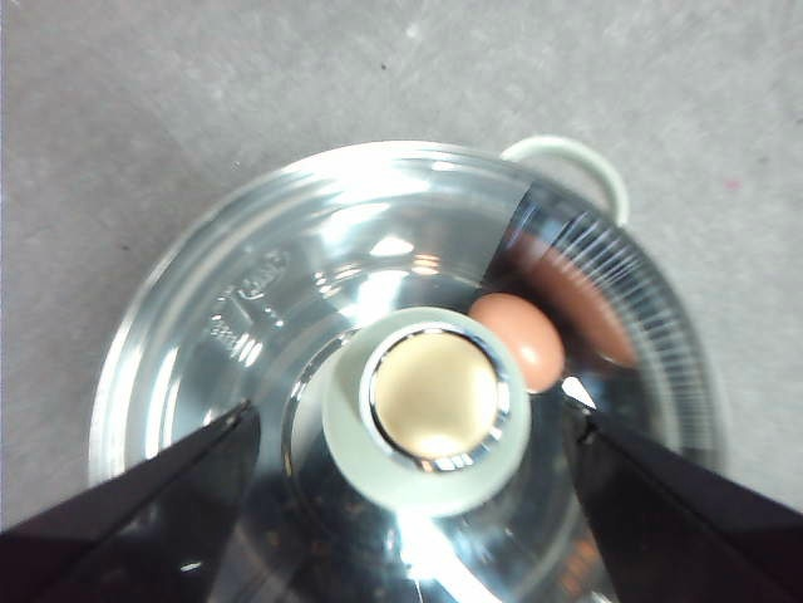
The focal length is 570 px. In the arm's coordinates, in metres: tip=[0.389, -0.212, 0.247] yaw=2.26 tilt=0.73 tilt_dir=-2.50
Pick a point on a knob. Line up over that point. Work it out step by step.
Knob: at (433, 407)
Where the gripper would land: (405, 441)
Offset right in the picture ≈ 0.009 m
Offset up in the picture ≈ 0.009 m
Picture right, in the arm's axes = (cos(yaw), sin(yaw)) = (cos(2.26), sin(2.26)) = (-0.636, 0.772)
Picture up, in the arm's axes = (-sin(yaw), cos(yaw)) = (-0.772, -0.636)
Move = offset right · picture right + offset up · picture up = 0.009 · (-0.636, 0.772) + 0.009 · (-0.772, -0.636) = (-0.013, 0.001) m
Target = tip + move = (0.389, -0.212) + (-0.013, 0.001) = (0.376, -0.211) m
Length of the move = √((-0.013)² + 0.001²) = 0.013 m
Lined up to begin with (within 0.02 m)? 0.013 < 0.02, so yes
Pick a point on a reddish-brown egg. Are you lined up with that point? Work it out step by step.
Reddish-brown egg: at (521, 337)
Where the gripper would land: (405, 441)
Offset right in the picture ≈ 0.063 m
Offset up in the picture ≈ 0.065 m
Picture right, in the arm's axes = (cos(yaw), sin(yaw)) = (cos(2.26), sin(2.26)) = (-0.636, 0.772)
Picture up, in the arm's axes = (-sin(yaw), cos(yaw)) = (-0.772, -0.636)
Move = offset right · picture right + offset up · picture up = 0.063 · (-0.636, 0.772) + 0.065 · (-0.772, -0.636) = (-0.090, 0.007) m
Target = tip + move = (0.389, -0.212) + (-0.090, 0.007) = (0.299, -0.205) m
Length of the move = √((-0.090)² + 0.007²) = 0.090 m
Lined up (within 0.02 m)? 0.090 ≥ 0.02, so no
